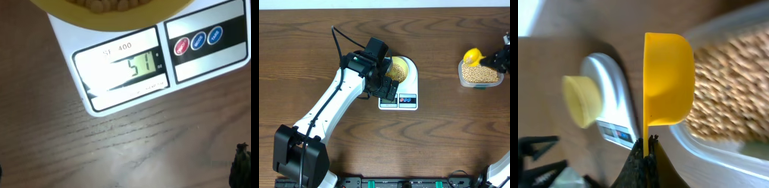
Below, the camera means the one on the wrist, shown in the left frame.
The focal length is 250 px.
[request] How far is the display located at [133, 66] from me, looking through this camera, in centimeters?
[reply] 19.4 cm
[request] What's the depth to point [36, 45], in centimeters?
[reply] 19.4 cm
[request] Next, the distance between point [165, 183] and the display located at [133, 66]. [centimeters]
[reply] 13.8 cm
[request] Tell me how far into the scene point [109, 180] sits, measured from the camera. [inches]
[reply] 9.8 in
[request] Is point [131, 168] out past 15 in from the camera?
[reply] No
